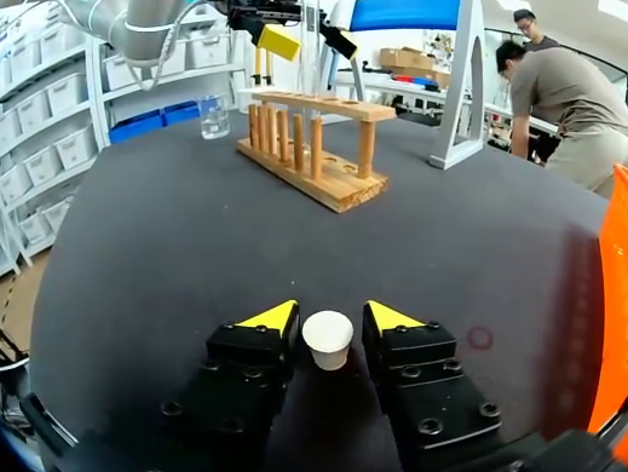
Estimate the true distance between the spot at pixel (439,116) and the small white stopper at (328,339). Answer: 147.4 in
What is the direct line distance between the spot at pixel (372,239) and the spot at pixel (148,358)? Answer: 6.8 in
Quick one: depth of the spot at pixel (382,415)? Answer: 3.5 in
